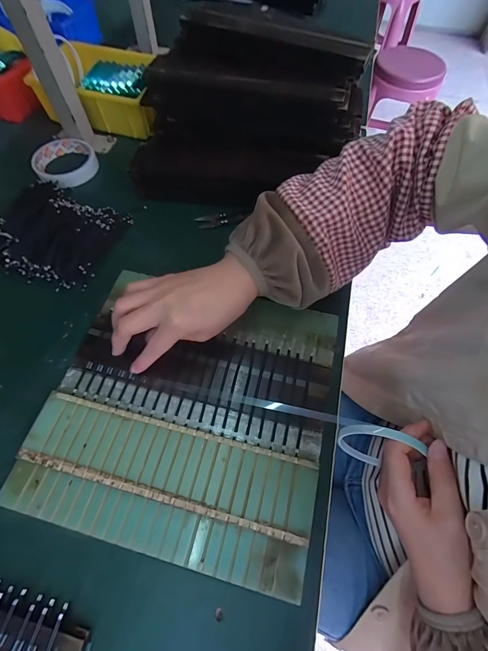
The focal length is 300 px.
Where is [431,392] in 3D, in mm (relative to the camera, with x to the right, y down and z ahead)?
(163, 58, 263)

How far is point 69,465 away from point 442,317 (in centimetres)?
37.0

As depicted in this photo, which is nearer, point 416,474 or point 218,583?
point 218,583

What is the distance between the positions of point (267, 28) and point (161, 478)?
0.551 meters

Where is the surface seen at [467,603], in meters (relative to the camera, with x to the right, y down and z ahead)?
(0.166, 0.207, 0.225)

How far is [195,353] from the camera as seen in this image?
33.2 centimetres

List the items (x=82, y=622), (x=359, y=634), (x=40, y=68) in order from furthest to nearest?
(x=40, y=68) > (x=359, y=634) > (x=82, y=622)

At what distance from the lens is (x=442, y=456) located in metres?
0.257

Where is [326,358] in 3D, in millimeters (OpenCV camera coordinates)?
(89, 36, 324)

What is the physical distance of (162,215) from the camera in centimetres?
43.0

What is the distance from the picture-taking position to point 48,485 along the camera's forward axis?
10.84 inches

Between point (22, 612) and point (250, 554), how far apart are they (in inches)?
6.85

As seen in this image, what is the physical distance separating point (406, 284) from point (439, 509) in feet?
3.943

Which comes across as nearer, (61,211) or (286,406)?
(286,406)

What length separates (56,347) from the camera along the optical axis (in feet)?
1.115

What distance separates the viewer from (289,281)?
0.282m

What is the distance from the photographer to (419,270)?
1.270m

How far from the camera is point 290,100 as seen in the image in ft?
1.264

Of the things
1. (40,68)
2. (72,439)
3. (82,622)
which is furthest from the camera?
(40,68)

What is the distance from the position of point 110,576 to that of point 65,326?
0.811 ft

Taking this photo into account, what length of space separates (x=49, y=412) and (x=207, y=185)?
33.3 centimetres

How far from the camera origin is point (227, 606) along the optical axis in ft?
0.774

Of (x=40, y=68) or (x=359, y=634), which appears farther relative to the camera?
(x=40, y=68)
